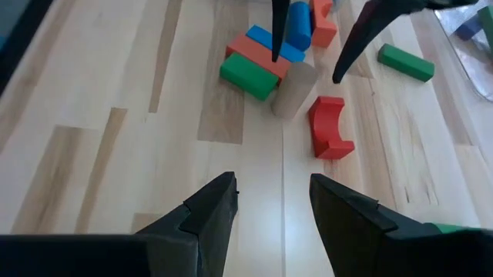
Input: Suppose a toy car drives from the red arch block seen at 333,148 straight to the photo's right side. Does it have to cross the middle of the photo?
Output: No.
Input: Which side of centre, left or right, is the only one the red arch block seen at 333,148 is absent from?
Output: Left.
